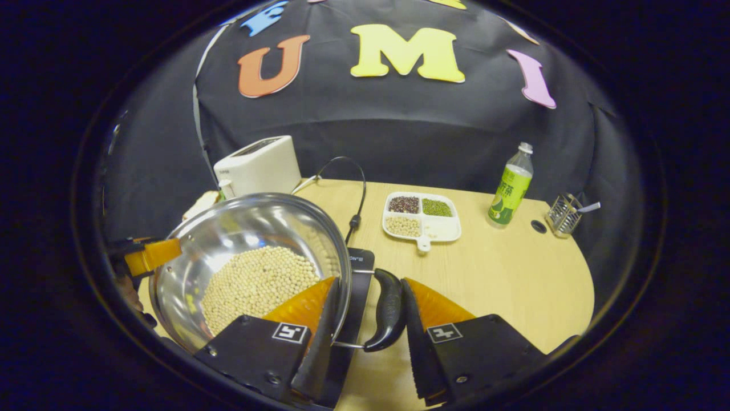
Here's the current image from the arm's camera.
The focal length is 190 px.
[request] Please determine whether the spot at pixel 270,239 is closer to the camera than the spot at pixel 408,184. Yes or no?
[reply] yes
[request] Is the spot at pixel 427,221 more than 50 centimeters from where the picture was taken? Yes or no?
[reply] no
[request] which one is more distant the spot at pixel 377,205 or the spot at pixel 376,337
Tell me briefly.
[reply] It would be the spot at pixel 377,205.
